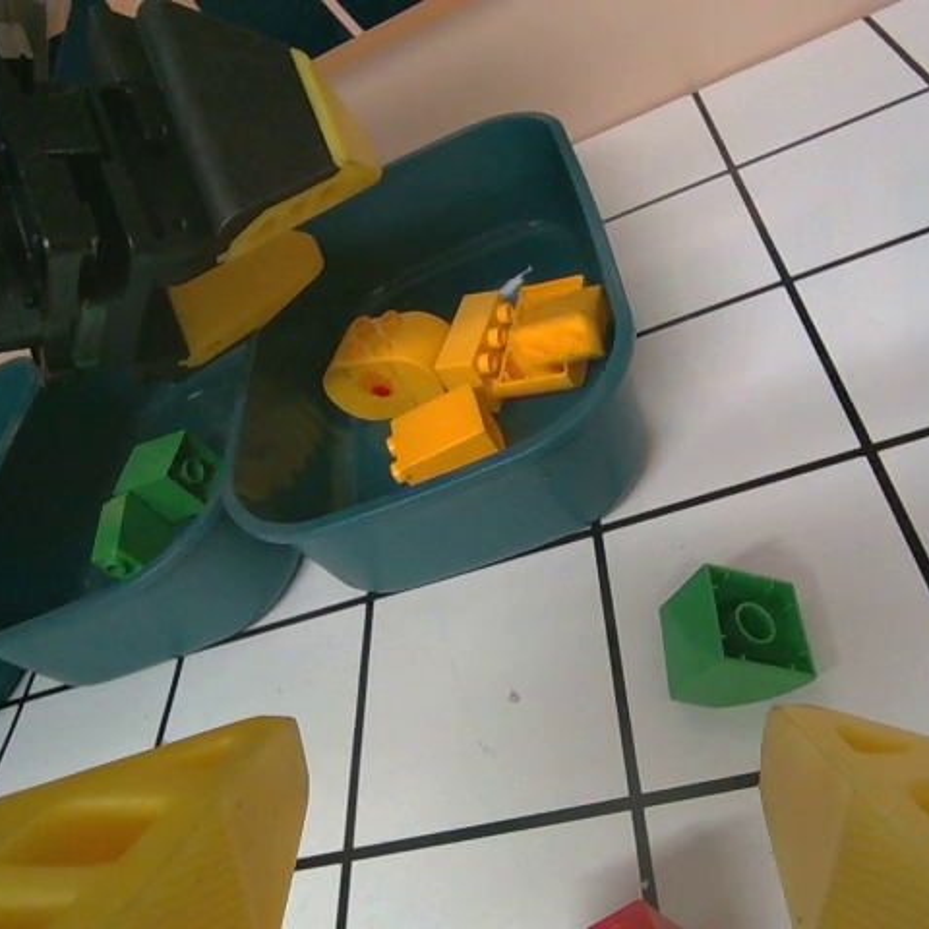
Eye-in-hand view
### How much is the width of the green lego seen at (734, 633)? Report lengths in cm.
4.1 cm

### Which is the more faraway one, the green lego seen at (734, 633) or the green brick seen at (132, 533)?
The green brick

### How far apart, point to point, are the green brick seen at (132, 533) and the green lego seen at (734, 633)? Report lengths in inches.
11.5 in

